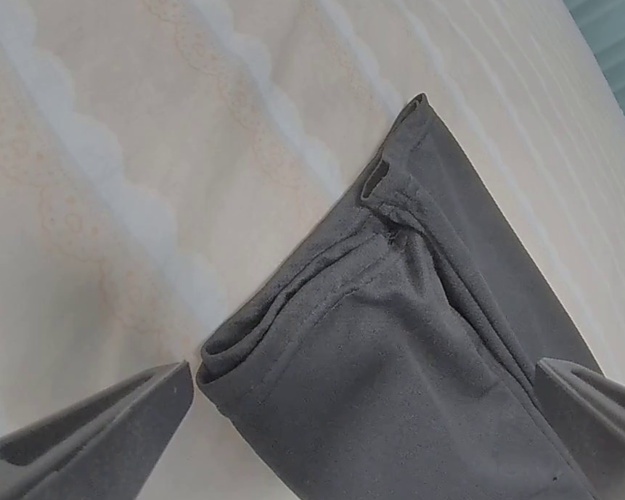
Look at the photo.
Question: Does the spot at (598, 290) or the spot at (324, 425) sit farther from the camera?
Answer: spot at (598, 290)

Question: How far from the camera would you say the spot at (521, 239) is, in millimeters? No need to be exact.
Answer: 271

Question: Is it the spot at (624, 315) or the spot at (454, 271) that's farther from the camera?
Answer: spot at (624, 315)

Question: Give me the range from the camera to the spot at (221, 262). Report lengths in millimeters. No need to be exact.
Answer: 130

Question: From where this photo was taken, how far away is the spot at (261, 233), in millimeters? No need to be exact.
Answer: 144

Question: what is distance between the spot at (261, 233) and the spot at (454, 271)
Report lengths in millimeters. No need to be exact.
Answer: 110

